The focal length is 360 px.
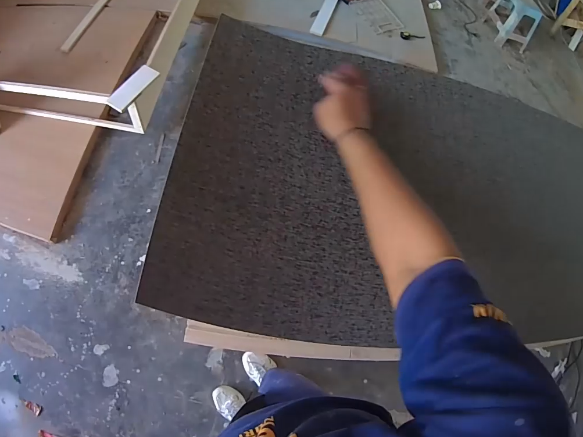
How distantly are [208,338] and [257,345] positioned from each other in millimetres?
62

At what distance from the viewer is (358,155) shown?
46.1cm

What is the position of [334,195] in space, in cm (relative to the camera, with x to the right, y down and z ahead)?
(6.2, -3.3, 51.4)

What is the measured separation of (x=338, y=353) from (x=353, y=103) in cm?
36.2

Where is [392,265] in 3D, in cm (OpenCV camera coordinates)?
(11.1, 5.3, 38.2)

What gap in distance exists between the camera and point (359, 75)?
1.982ft

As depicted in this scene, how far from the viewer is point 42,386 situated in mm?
1124

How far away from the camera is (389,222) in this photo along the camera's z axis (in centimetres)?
39.7

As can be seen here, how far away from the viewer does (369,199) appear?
0.430 m

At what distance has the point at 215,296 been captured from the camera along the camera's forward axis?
392mm

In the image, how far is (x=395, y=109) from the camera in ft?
1.969

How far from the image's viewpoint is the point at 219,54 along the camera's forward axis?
1.710 feet

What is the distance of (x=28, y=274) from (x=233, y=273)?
1386 mm

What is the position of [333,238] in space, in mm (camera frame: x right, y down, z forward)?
(57, 28, 487)

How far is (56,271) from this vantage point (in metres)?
1.307
